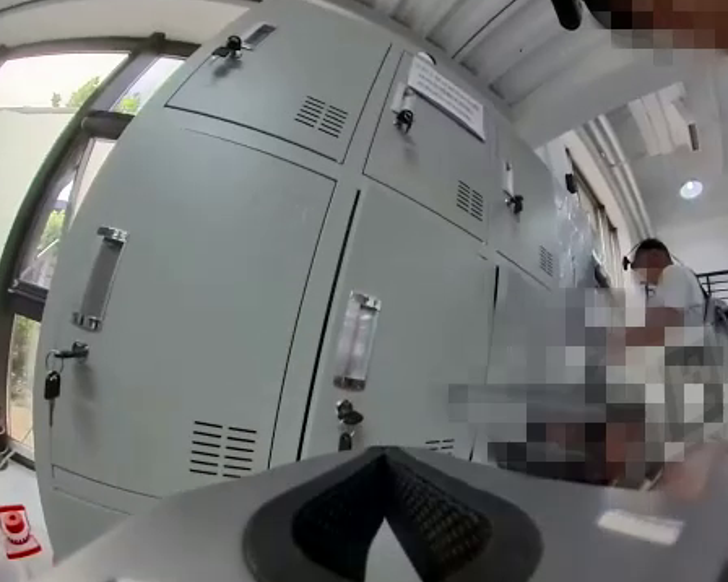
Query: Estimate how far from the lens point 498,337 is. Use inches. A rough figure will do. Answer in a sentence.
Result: In camera coordinates, point 498,337 has a depth of 15 in.
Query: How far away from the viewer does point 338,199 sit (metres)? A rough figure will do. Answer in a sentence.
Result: Point 338,199 has a depth from the camera of 0.31 m.
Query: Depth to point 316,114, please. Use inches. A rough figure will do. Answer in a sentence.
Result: The estimated depth of point 316,114 from the camera is 13 in.
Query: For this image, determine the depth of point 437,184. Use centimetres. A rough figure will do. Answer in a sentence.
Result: The depth of point 437,184 is 39 cm.
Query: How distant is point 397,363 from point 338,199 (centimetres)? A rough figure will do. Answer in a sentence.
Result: The distance separating point 338,199 and point 397,363 is roughly 22 cm.
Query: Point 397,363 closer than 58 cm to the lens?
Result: yes
